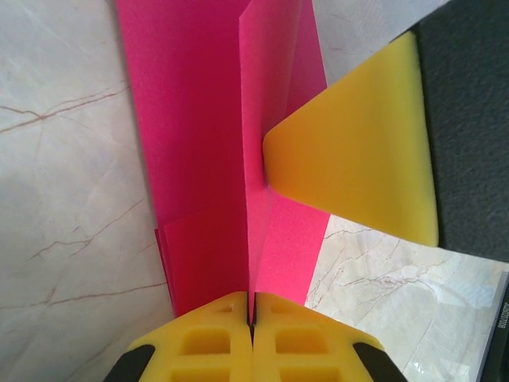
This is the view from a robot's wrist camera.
Figure out the distance from the fingertips to the pink paper at x=199, y=119.
A. 596 mm
B. 127 mm
C. 59 mm
D. 275 mm
C
